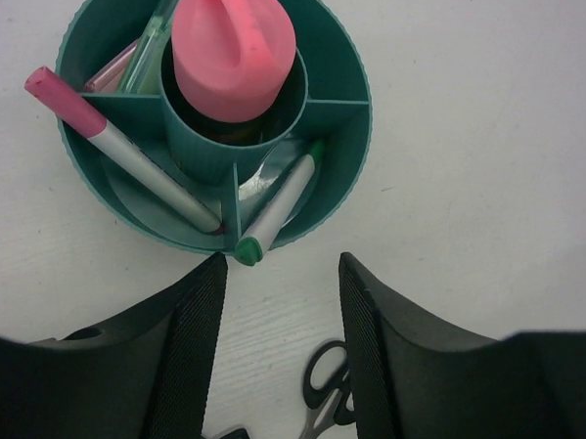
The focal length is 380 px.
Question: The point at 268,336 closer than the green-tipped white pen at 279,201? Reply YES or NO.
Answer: NO

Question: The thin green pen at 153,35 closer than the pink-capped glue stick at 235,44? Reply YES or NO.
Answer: NO

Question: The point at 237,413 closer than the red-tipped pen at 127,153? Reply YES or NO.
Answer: NO

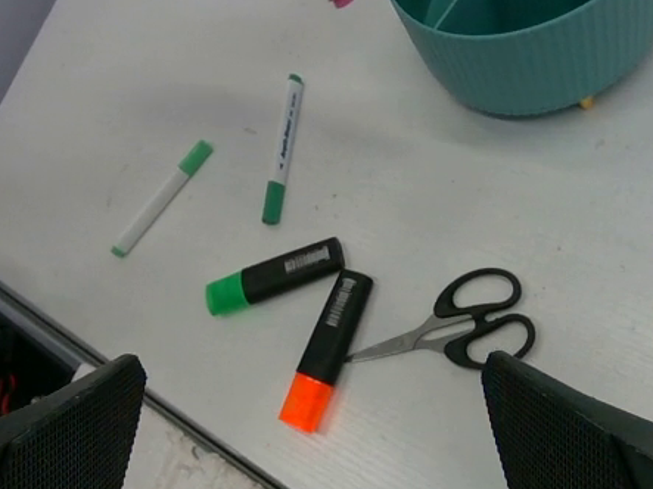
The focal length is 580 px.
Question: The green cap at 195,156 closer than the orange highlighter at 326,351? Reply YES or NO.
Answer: NO

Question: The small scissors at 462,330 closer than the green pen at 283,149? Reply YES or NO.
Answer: YES

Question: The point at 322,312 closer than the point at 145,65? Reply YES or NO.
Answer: YES

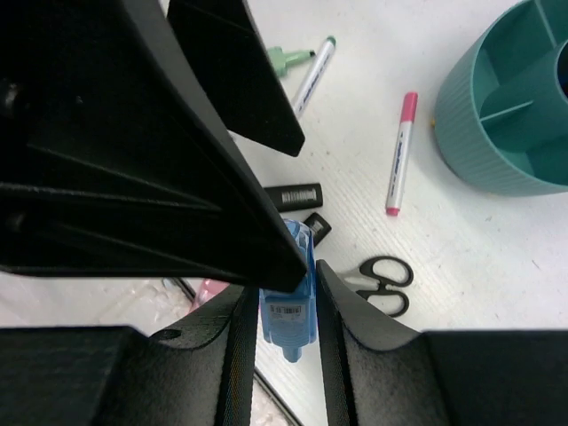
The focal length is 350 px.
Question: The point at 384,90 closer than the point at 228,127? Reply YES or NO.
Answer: NO

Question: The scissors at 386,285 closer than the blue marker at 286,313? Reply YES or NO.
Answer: NO

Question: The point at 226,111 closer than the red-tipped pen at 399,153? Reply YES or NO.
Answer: YES

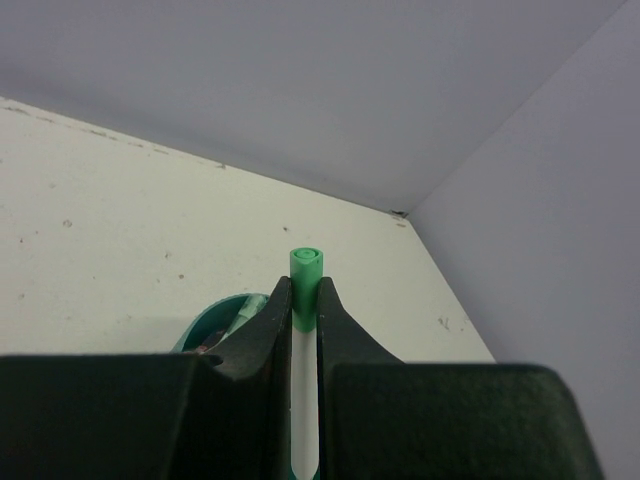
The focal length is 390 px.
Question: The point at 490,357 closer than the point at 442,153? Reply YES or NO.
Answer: YES

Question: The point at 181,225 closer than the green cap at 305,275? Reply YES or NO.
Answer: NO

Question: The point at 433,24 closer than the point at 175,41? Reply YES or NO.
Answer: NO

